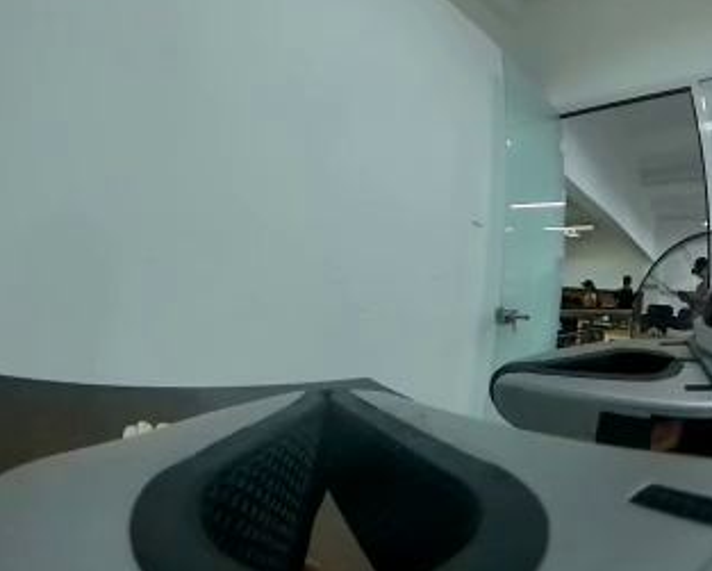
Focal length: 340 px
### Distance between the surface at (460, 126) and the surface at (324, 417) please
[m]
roughly 1.729m

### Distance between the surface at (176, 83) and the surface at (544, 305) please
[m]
roughly 2.330m

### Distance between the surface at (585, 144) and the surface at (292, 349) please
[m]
roughly 3.722m

